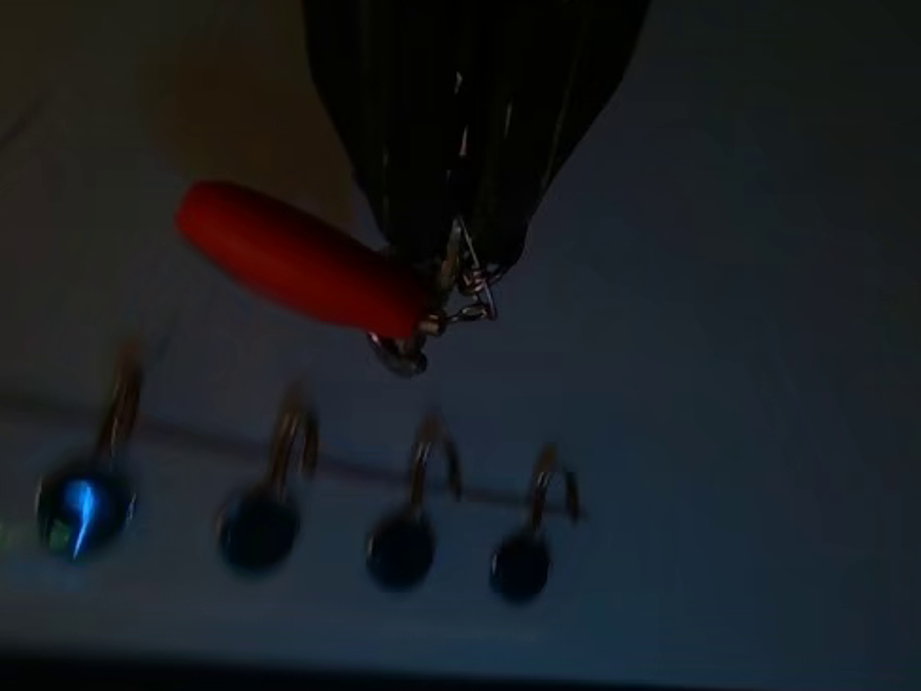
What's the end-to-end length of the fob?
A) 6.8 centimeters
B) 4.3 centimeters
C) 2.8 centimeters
B) 4.3 centimeters
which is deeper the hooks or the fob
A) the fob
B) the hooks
B) the hooks
